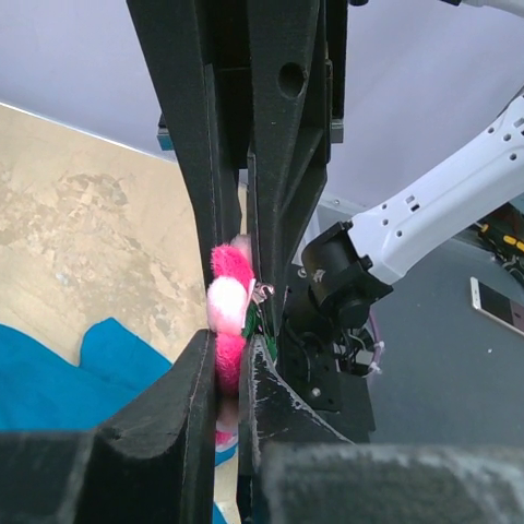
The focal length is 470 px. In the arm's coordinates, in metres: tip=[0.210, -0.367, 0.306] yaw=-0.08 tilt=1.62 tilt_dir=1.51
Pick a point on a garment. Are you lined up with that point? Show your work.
Garment: pixel (3, 386)
Where the gripper would land, going straight down: (232, 341)
Offset right in the image: about -0.090 m
Offset up in the image: about 0.077 m, ignoring height (the point only appears below the landing spot because of the viewpoint)
Image right, in the arm's axes = (cos(yaw), sin(yaw)) = (cos(-0.08), sin(-0.08)) = (0.997, -0.080)
Image up, in the arm's axes = (-sin(yaw), cos(yaw)) = (0.080, 0.997)
Move = offset right * image right + offset up * image up = -0.090 * (0.997, -0.080) + 0.077 * (0.080, 0.997) = (-0.084, 0.084) m
Goal = tip + move = (0.210, -0.367) + (-0.084, 0.084) = (0.126, -0.283) m
Distance to move = sqrt((-0.084)^2 + 0.084^2) = 0.119 m
Lined up (within 0.02 m)? 0.119 >= 0.02, so no
